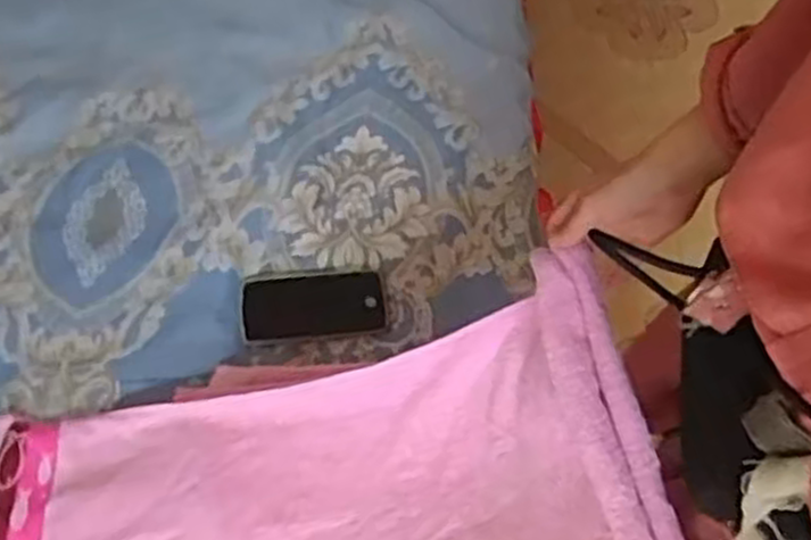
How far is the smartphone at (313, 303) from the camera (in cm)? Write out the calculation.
Edge pixels: (241, 312), (385, 301)
Physical size across the line of sight ≈ 16.8 cm
Size in pixels = sqrt((385 - 241)^2 + (312 - 301)^2) = 144 px
Focal length ≈ 860 px
Depth = focal length * physical size / size in pixels = 860 * 16.8 / 144 = 100.3 cm
